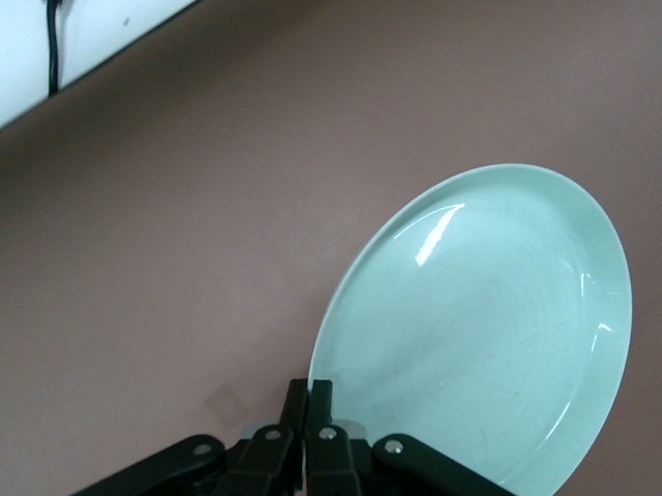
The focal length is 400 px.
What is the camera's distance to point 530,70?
12.49 inches

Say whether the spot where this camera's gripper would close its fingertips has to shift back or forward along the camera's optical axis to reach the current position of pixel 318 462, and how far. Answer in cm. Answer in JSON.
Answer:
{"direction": "back", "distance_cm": 6.3}

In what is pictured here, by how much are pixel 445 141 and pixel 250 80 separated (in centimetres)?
16.0

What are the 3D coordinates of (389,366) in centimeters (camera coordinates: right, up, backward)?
(2.4, -4.9, -17.1)

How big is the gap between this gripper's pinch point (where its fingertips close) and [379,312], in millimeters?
47

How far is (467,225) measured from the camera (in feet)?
0.561

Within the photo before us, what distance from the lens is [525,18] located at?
12.67 inches

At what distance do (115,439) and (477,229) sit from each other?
0.942 ft

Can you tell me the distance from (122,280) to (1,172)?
129 mm

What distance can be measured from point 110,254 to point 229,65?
0.174 metres

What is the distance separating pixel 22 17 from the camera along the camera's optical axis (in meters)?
0.322

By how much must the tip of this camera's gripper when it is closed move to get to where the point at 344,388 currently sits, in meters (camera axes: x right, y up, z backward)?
(0.015, 0.006, 0.000)

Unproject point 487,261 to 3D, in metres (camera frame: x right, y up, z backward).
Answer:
(0.069, -0.004, -0.179)

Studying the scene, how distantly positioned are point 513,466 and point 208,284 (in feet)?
0.739

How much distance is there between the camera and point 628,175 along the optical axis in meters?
0.309

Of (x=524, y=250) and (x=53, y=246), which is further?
(x=53, y=246)

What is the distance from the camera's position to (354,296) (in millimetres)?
161

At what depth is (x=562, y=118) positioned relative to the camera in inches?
12.33

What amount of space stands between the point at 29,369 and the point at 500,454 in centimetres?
32.1

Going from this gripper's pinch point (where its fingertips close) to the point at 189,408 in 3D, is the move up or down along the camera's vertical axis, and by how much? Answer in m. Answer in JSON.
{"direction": "down", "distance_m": 0.051}

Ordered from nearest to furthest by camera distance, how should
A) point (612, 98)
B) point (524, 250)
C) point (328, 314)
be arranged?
point (328, 314), point (524, 250), point (612, 98)

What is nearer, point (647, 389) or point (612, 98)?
point (647, 389)

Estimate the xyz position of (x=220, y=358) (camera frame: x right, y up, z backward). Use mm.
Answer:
(-83, -77, -293)

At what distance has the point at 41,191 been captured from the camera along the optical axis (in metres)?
0.305

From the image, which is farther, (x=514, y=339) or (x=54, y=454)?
(x=54, y=454)

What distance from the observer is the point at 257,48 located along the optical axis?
0.319 meters

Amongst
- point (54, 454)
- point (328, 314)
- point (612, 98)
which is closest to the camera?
point (328, 314)
